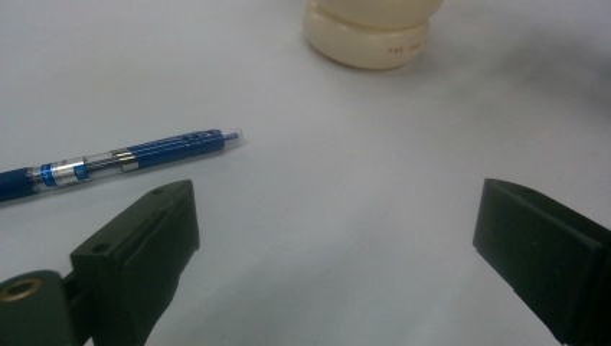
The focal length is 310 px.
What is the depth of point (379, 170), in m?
0.18
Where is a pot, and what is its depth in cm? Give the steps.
Position in the image: (368, 43)
Endpoints: (304, 34), (427, 34)
Size in the image = 427 − 304 = 123 px
Physical size ≈ 9.2 cm
Distance from the camera = focal length × physical size ÷ size in the image = 310 × 9.2 ÷ 123 = 23.2 cm
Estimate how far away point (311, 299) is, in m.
0.13
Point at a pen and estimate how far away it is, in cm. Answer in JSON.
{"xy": [123, 159], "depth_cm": 15.1}
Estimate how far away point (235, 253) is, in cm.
13.6
